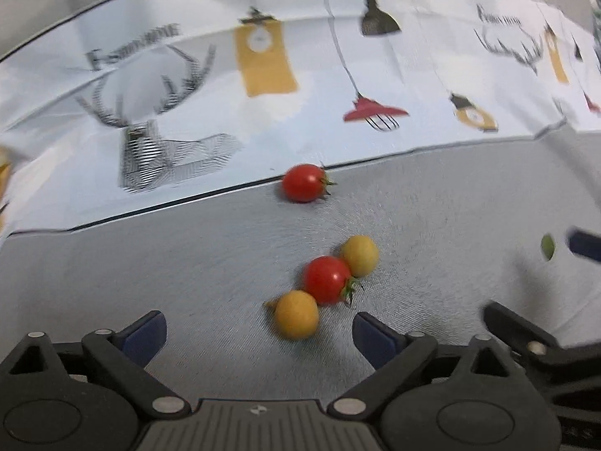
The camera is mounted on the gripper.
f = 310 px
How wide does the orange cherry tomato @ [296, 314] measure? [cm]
3 centimeters.

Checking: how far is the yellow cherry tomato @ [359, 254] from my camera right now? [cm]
19 centimeters.

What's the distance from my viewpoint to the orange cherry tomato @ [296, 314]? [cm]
18 centimeters.

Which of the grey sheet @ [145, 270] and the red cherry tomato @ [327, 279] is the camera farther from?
The grey sheet.

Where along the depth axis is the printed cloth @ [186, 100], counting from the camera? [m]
0.32 meters.

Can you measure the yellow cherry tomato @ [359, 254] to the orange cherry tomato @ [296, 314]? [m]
0.06 meters.

